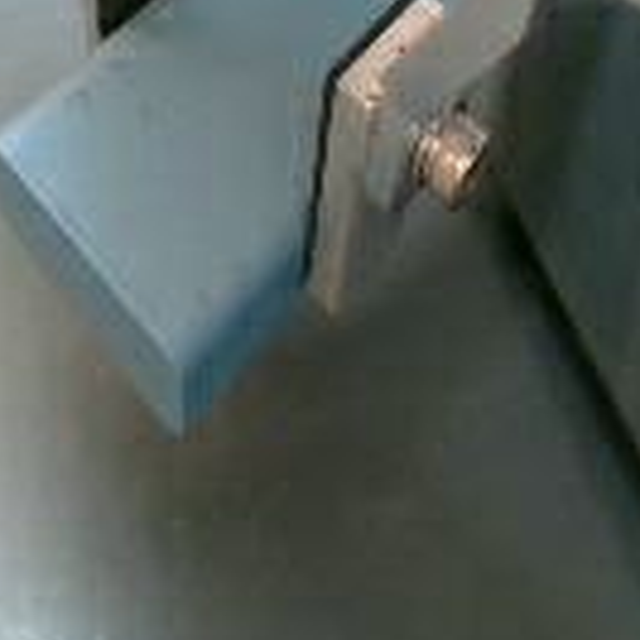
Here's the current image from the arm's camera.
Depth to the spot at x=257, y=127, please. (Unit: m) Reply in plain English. Measured from the camera, the spot at x=257, y=127 is 0.142 m away.
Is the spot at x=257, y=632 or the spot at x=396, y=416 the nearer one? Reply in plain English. Of the spot at x=257, y=632 and the spot at x=396, y=416, the lower depth value goes to the spot at x=257, y=632.
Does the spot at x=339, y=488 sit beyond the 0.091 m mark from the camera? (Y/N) Y
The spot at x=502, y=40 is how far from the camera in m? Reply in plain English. The spot at x=502, y=40 is at a depth of 0.111 m.
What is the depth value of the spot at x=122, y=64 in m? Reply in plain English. The z-distance from the camera to the spot at x=122, y=64 is 0.143 m.
